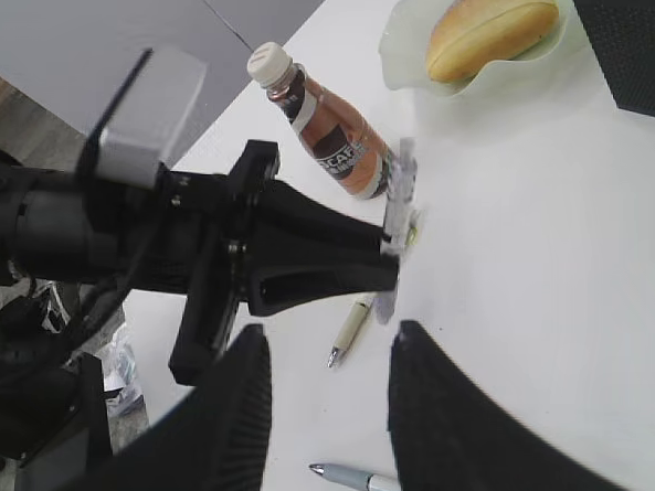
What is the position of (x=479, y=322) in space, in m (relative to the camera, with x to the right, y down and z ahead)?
(0.104, 0.053, 0.372)

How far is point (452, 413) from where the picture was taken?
0.269ft

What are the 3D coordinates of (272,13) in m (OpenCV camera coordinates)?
(-0.125, -0.527, 1.217)

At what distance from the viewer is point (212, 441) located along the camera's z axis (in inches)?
2.97

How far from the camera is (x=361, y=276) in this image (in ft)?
0.84

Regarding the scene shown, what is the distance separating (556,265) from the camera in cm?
35.9

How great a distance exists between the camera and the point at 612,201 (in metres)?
0.36

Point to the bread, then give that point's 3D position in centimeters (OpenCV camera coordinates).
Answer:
(493, 22), at (13.6, -18.4, 44.1)

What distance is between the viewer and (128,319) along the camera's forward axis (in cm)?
66.8

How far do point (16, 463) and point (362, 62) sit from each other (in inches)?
23.12

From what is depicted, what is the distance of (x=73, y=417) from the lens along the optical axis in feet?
1.87

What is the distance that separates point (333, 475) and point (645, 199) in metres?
0.27

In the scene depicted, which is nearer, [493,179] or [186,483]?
[186,483]

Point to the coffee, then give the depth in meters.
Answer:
[330, 130], 0.446 meters

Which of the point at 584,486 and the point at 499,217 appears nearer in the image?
the point at 584,486

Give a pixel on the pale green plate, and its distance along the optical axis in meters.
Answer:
[412,47], 0.532 meters

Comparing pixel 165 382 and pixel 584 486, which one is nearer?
pixel 584 486

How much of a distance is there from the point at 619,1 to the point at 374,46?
14.72 inches

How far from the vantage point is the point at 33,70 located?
1.12 metres

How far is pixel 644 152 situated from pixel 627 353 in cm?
14.0
